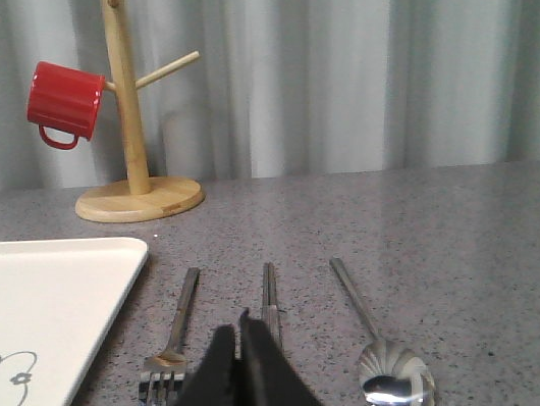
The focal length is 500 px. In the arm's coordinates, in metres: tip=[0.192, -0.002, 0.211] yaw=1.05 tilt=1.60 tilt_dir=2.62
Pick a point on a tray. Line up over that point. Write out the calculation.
Tray: at (12, 318)
Going straight down, the gripper lands: below the picture
Gap right in the picture ≈ -0.167 m
Gap up in the picture ≈ 0.213 m
Picture right, in the arm's axes = (cos(yaw), sin(yaw)) = (cos(1.05), sin(1.05)) = (0.498, 0.867)
Picture up, in the arm's axes = (-sin(yaw), cos(yaw)) = (-0.867, 0.498)
Move = gap right × picture right + gap up × picture up = -0.167 × (0.498, 0.867) + 0.213 × (-0.867, 0.498) = (-0.268, -0.039) m
Goal = tip + move = (0.192, -0.002) + (-0.268, -0.039) = (-0.076, -0.041) m
Length of the move = √((-0.268)² + (-0.039)²) = 0.271 m
Lined up before the move (within 0.02 m)? 0.271 ≥ 0.02, so no
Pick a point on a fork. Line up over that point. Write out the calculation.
Fork: at (164, 369)
Going straight down, the gripper lands: below the picture
Gap right in the picture ≈ -0.047 m
Gap up in the picture ≈ 0.122 m
Picture right, in the arm's axes = (cos(yaw), sin(yaw)) = (cos(1.05), sin(1.05)) = (0.498, 0.867)
Picture up, in the arm's axes = (-sin(yaw), cos(yaw)) = (-0.867, 0.498)
Move = gap right × picture right + gap up × picture up = -0.047 × (0.498, 0.867) + 0.122 × (-0.867, 0.498) = (-0.129, 0.020) m
Goal = tip + move = (0.192, -0.002) + (-0.129, 0.020) = (0.063, 0.018) m
Length of the move = √((-0.129)² + 0.020²) = 0.131 m
Lined up before the move (within 0.02 m)? 0.131 ≥ 0.02, so no
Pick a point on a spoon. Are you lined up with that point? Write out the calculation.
Spoon: at (396, 383)
Going straight down, the gripper lands: below the picture
Gap right in the picture ≈ 0.070 m
Gap up in the picture ≈ 0.115 m
Picture right, in the arm's axes = (cos(yaw), sin(yaw)) = (cos(1.05), sin(1.05)) = (0.498, 0.867)
Picture up, in the arm's axes = (-sin(yaw), cos(yaw)) = (-0.867, 0.498)
Move = gap right × picture right + gap up × picture up = 0.070 × (0.498, 0.867) + 0.115 × (-0.867, 0.498) = (-0.065, 0.118) m
Goal = tip + move = (0.192, -0.002) + (-0.065, 0.118) = (0.127, 0.116) m
Length of the move = √((-0.065)² + 0.118²) = 0.135 m
Lined up (within 0.02 m)? 0.135 ≥ 0.02, so no
